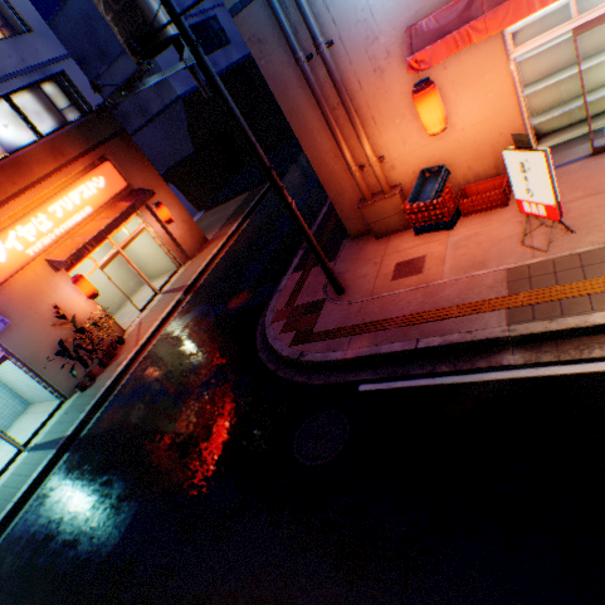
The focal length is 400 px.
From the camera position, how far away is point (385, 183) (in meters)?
9.50

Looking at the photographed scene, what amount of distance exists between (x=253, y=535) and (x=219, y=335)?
254 inches

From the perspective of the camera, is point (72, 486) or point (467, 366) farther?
point (72, 486)

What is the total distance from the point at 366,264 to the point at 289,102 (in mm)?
4071

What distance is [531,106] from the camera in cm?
960

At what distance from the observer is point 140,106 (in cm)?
2197

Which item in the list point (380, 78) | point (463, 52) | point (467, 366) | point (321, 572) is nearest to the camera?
point (321, 572)

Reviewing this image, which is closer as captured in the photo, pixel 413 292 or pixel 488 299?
pixel 488 299

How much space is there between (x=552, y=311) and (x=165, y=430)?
26.2ft

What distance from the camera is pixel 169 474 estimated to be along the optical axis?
7.77 metres

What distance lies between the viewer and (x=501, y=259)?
7354mm

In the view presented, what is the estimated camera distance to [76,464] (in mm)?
9975

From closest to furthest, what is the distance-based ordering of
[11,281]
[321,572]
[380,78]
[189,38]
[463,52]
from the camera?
[321,572], [189,38], [463,52], [380,78], [11,281]

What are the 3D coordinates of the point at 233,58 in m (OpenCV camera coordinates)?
(-4.35, -15.06, 25.56)

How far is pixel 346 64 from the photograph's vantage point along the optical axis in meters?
8.49

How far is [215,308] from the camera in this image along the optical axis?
13100 millimetres

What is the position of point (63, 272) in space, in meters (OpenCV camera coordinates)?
(-8.37, -1.03, 13.85)

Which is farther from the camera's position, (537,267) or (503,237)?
(503,237)

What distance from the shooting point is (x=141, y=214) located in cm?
1712

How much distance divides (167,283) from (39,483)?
9329 mm

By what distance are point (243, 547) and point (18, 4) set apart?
18882 millimetres

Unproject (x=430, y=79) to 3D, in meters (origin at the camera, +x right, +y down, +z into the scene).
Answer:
(2.50, -4.35, 8.22)

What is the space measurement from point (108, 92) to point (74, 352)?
15802mm
